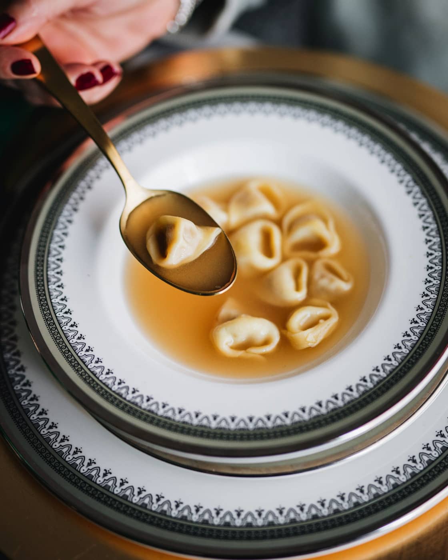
How distant is the golden spoon @ (144, 200) from the spoon handle @ (76, 107) (millimeters)?
53 millimeters.
How far from the camera would you say the pasta dumpling @ (178, 241) is (millimeters)?
370 millimeters.
Which of these two is further from the camera: point (358, 358), point (360, 169)?
Point (360, 169).
nearer the camera? the spoon handle or point (315, 379)
Point (315, 379).
Say the depth of the golden spoon. Use millimeters.
384 millimeters.
how far between point (398, 213) and the pasta dumpling @ (178, 241)
Use millimeters.
99 millimeters.
Find the depth of point (398, 213). Use millimeters.
363 millimeters.
Between point (358, 358) and point (360, 169), how far is it (millimeters)?
106 millimeters.
